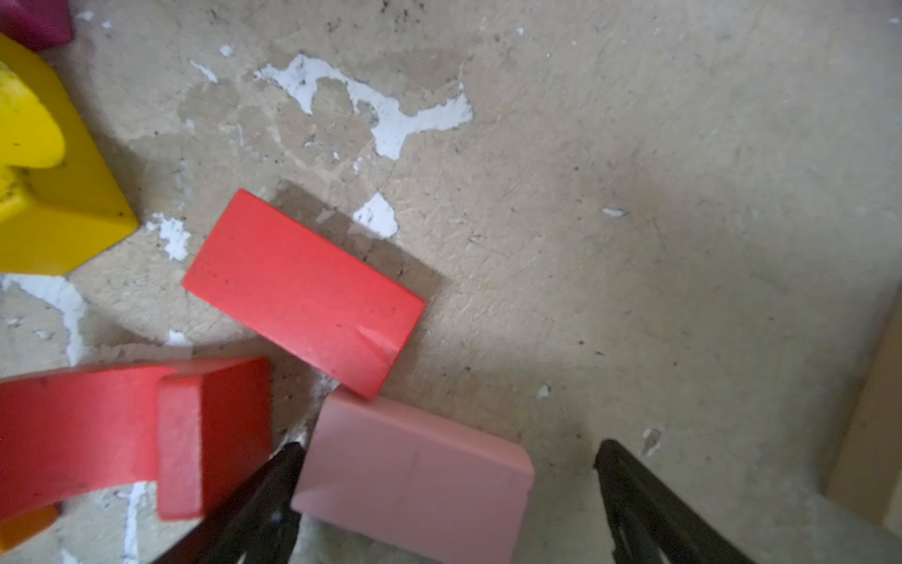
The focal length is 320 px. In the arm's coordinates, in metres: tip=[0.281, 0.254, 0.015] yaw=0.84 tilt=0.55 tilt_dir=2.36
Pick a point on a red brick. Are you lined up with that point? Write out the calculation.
Red brick: at (301, 292)
Where the gripper would land: (446, 461)
Offset right in the image ≈ -0.041 m
Offset up in the image ≈ 0.047 m
Image right, in the arm's axes = (cos(yaw), sin(yaw)) = (cos(0.84), sin(0.84)) = (0.667, 0.745)
Image up, in the arm's axes = (-sin(yaw), cos(yaw)) = (-0.745, 0.667)
Move = offset right × image right + offset up × image up = -0.041 × (0.667, 0.745) + 0.047 × (-0.745, 0.667) = (-0.062, 0.001) m
Target = tip + move = (0.281, 0.254) + (-0.062, 0.001) = (0.219, 0.255) m
Length of the move = √((-0.062)² + 0.001²) = 0.062 m
Lined up (within 0.02 m)? 0.062 ≥ 0.02, so no
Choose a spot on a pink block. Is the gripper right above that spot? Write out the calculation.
Pink block: at (414, 478)
Where the gripper would land: (446, 461)
Offset right in the image ≈ -0.009 m
Offset up in the image ≈ 0.000 m
Image right, in the arm's axes = (cos(yaw), sin(yaw)) = (cos(0.84), sin(0.84)) = (0.667, 0.745)
Image up, in the arm's axes = (-sin(yaw), cos(yaw)) = (-0.745, 0.667)
Move = offset right × image right + offset up × image up = -0.009 × (0.667, 0.745) + 0.000 × (-0.745, 0.667) = (-0.006, -0.007) m
Target = tip + move = (0.281, 0.254) + (-0.006, -0.007) = (0.275, 0.247) m
Length of the move = √((-0.006)² + (-0.007)²) = 0.009 m
Lined up (within 0.02 m)? 0.009 < 0.02, so yes
